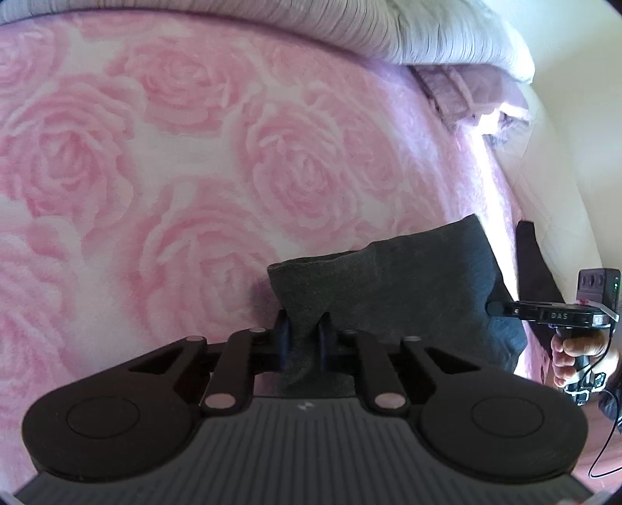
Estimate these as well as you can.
quick check: the mauve pillow located at (470,93) or the pink rose-patterned blanket located at (163,175) closer to cam? Tell me briefly.
It's the pink rose-patterned blanket.
quick check: the grey striped quilt located at (311,27) or the spot at pixel (417,94) closer to cam? Tell me briefly.
It's the grey striped quilt located at (311,27).
quick check: the spot at pixel (451,84) or the spot at pixel (416,158) closer to cam? Tell me briefly.
It's the spot at pixel (416,158).
quick check: the spot at pixel (266,342) or the spot at pixel (161,204) closer to cam? Tell me briefly.
It's the spot at pixel (266,342).
quick check: the spot at pixel (324,161) or the spot at pixel (83,301) closer to cam? Tell me briefly.
It's the spot at pixel (83,301).
I'm wondering how far the grey striped quilt located at (311,27) is from the pink rose-patterned blanket located at (163,175). Tell me briefly.
Around 264 mm, point to point.
I need the actual distance from the mauve pillow located at (470,93) to the spot at pixel (416,158), not the on-screen one. Tell me briefly.
They're about 262 mm apart.
